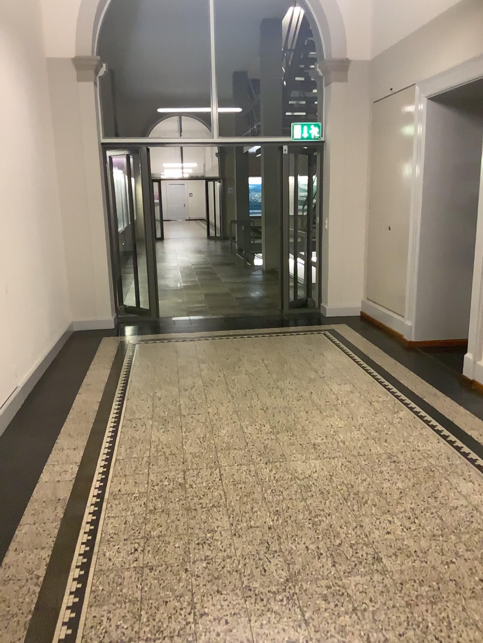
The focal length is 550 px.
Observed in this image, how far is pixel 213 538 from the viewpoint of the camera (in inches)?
99.0

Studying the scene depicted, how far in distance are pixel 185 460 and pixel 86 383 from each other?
1.66 meters

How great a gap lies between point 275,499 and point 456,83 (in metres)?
3.69

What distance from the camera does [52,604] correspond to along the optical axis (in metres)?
2.13

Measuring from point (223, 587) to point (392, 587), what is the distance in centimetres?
66

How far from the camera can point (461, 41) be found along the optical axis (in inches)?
171

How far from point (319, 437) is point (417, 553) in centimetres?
120

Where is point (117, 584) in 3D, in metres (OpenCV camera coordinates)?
(-0.50, 1.06, 2.23)

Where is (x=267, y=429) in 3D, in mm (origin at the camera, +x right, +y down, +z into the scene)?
(173, 713, 3649)

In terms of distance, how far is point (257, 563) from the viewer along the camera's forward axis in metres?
2.34

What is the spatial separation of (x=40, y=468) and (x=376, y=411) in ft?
7.37

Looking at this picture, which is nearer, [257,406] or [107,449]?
[107,449]

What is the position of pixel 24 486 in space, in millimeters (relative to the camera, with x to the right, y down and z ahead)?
(-1167, 886, 2981)

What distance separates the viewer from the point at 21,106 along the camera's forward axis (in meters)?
4.40

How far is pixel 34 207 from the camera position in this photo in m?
4.73

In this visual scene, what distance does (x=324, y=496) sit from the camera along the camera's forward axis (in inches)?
112

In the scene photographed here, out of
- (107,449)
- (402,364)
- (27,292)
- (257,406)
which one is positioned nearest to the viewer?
(107,449)

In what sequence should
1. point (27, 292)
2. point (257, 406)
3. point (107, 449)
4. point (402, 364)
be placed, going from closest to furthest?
point (107, 449) < point (257, 406) < point (27, 292) < point (402, 364)

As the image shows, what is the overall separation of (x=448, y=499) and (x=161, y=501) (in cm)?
145

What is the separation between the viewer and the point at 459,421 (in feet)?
12.1

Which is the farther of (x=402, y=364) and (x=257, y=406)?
(x=402, y=364)

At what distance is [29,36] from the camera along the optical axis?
475 cm

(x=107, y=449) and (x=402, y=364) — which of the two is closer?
(x=107, y=449)
